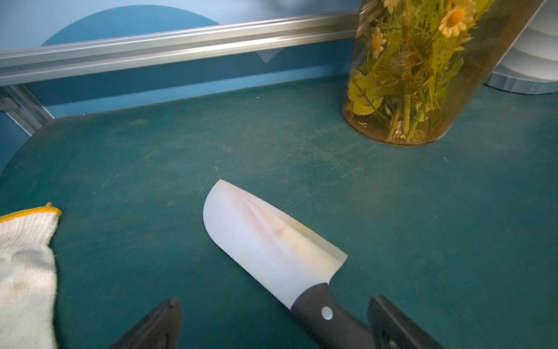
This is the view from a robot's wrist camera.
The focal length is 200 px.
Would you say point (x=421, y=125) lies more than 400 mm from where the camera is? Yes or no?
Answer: No.
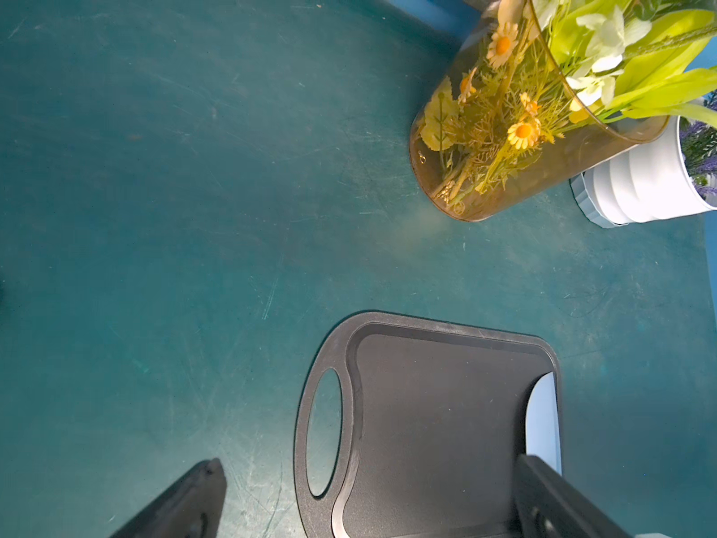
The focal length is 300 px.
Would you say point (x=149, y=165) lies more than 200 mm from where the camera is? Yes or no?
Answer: Yes.
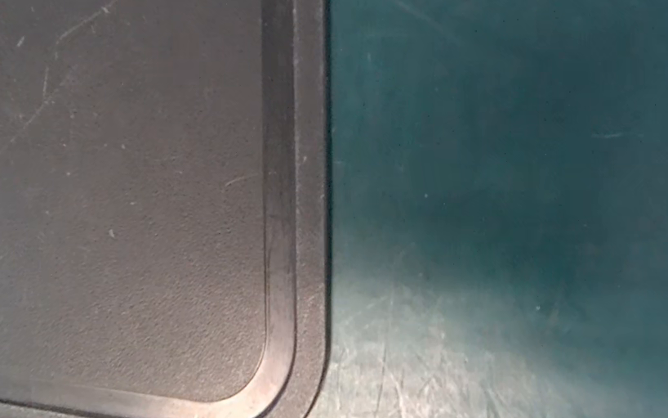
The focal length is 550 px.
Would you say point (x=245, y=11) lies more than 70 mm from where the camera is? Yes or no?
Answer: Yes.
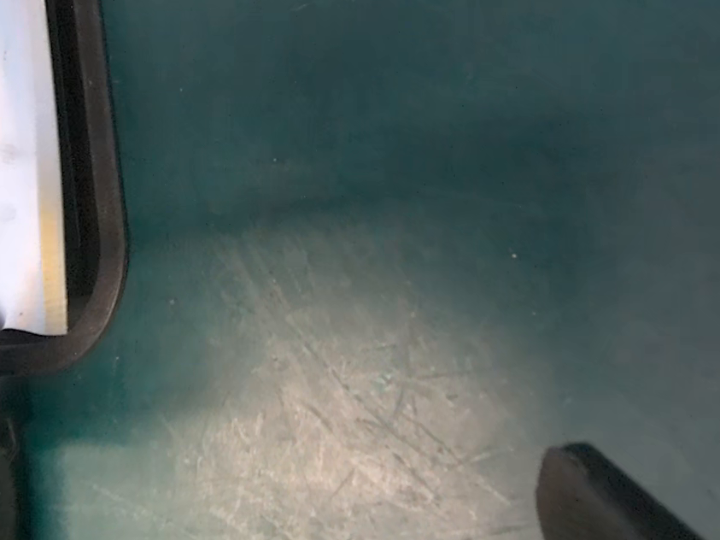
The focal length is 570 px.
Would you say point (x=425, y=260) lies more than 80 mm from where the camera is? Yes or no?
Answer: Yes.
